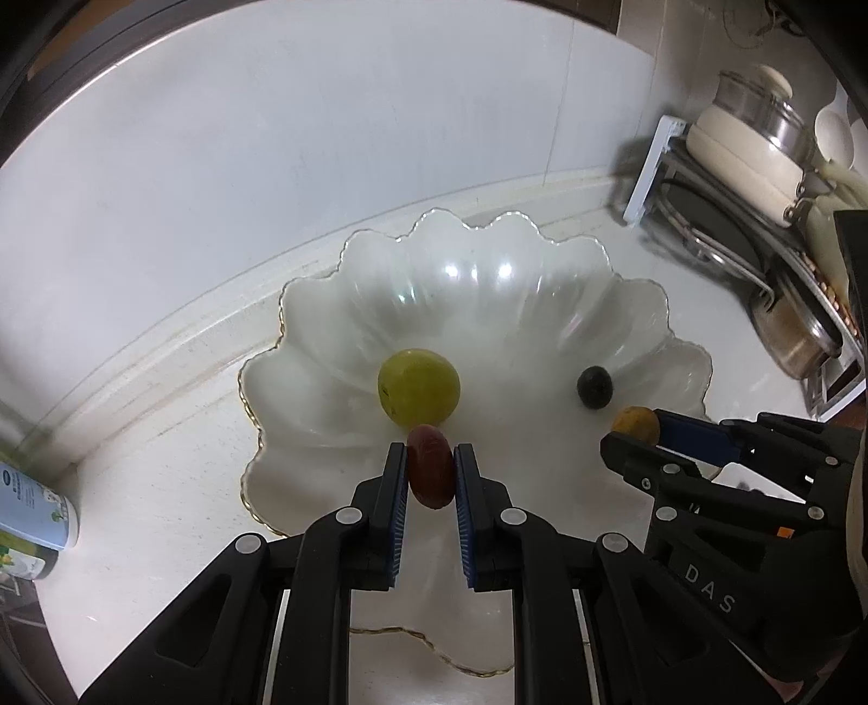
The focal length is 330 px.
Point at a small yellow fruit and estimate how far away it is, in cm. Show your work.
Position in the image: (417, 383)
Endpoints: (379, 392), (459, 383)
Size in the image = √((459 - 379)² + (392 - 383)²) = 81 px
True size ≈ 4.7 cm
Distance from the camera = focal length × true size / size in the image = 330 × 4.7 / 81 = 19.1 cm
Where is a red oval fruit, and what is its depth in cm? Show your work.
Position in the image: (429, 454)
Endpoints: (423, 424), (436, 509)
Size in the image = √((436 - 423)² + (509 - 424)²) = 86 px
True size ≈ 3.2 cm
Distance from the camera = focal length × true size / size in the image = 330 × 3.2 / 86 = 12.3 cm
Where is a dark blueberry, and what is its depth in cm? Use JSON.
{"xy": [595, 388], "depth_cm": 20.4}
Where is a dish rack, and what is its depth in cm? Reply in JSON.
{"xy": [664, 162], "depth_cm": 25.3}
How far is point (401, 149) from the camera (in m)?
0.207
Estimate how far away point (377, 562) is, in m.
0.065
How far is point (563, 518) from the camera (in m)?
0.178
